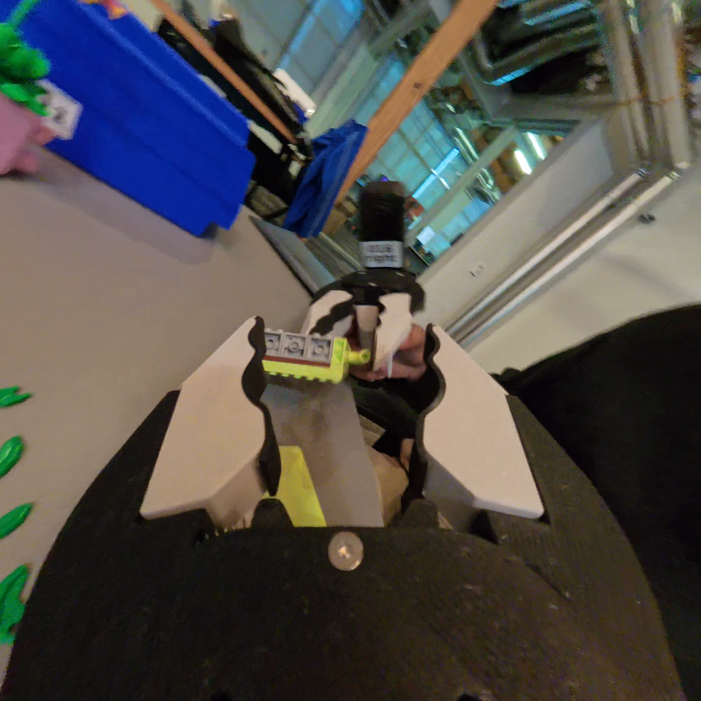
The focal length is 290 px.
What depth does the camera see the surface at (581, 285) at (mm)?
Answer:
That's 2535 mm.
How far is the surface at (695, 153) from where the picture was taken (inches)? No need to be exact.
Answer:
Somewhere near 83 in.
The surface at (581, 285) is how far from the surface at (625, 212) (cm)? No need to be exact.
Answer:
Estimated: 62 cm.
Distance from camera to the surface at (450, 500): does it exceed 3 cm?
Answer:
Yes
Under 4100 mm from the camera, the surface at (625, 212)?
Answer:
Yes
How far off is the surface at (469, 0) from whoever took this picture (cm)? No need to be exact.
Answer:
The depth is 197 cm.
